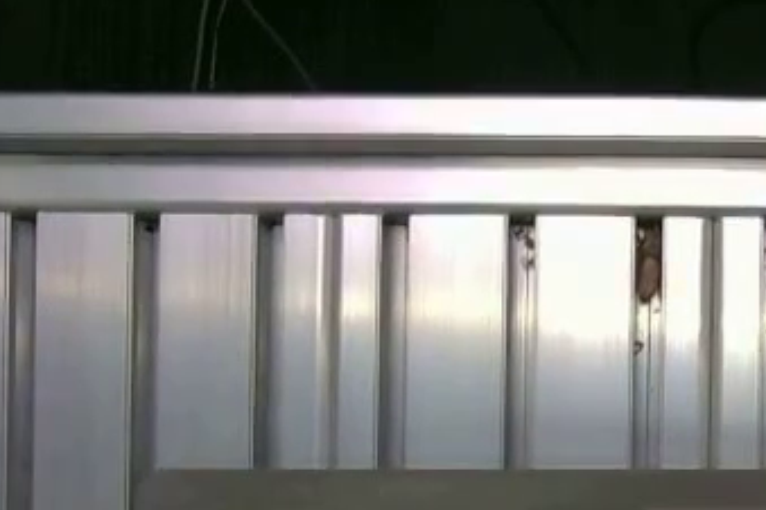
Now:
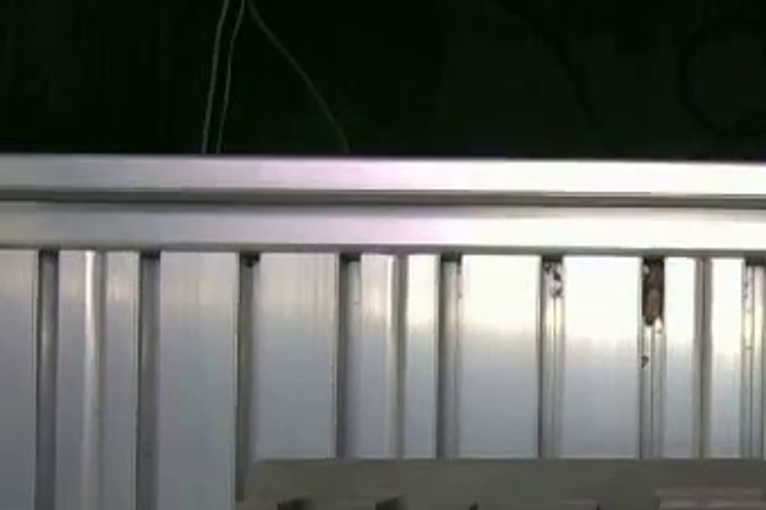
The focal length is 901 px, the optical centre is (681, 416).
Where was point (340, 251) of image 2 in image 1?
[258, 212]
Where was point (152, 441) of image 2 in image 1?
[26, 448]
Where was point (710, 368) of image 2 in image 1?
[721, 358]
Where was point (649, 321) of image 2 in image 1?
[644, 298]
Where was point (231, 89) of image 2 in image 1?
[216, 73]
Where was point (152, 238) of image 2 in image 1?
[25, 195]
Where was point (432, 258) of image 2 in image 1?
[373, 219]
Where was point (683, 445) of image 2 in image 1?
[686, 456]
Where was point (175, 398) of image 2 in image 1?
[53, 395]
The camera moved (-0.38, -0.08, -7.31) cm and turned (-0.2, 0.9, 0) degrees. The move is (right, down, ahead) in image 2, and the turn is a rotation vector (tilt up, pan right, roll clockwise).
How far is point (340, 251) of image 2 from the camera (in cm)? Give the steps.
Match in image 1: (258, 212)
Lens distortion: small
With the camera's turn undone = (258, 212) rotated by (0.2, -0.9, 0) degrees = (240, 207)
Parallax in x = 240 − 340 = -100 px
Pixels from centre = 240 − 681 = -441 px
Depth = (focal length × move right − pixels from centre × move ahead) / parallax = (901 × (-0.38) − (-441) × (-7.31)) / (-100) = (-342.38 − 3223.71) / (-100) = -3566.09 / (-100) = 35.7 cm
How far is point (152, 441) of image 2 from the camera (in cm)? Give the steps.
Match in image 1: (26, 448)
Lens distortion: too large to triangulate
Depth by eye ≈ 35.3 cm
